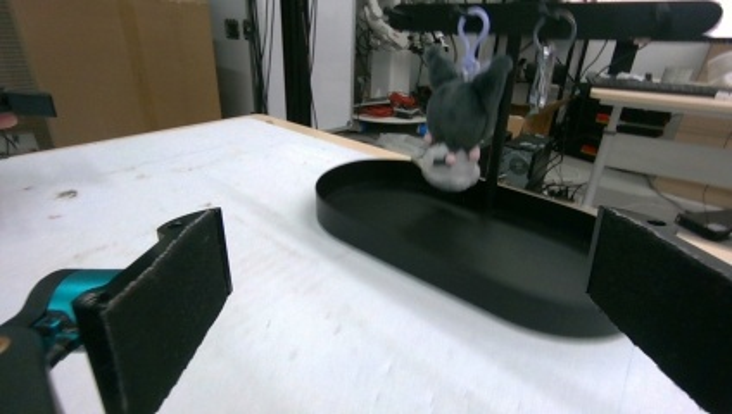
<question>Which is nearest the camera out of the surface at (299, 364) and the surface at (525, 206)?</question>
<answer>surface at (299, 364)</answer>
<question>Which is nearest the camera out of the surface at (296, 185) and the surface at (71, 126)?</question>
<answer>surface at (296, 185)</answer>
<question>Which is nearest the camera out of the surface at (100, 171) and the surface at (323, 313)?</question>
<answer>surface at (323, 313)</answer>
